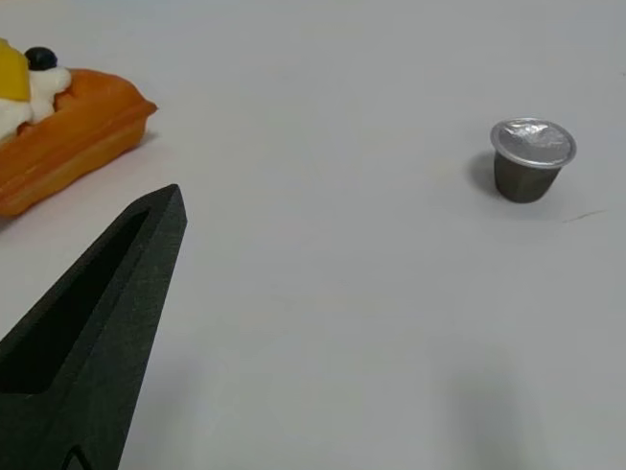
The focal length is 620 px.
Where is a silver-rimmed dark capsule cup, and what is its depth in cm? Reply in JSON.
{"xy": [532, 158], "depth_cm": 26.9}
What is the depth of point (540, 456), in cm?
19.8
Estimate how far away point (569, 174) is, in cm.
30.5
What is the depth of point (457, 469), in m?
0.195
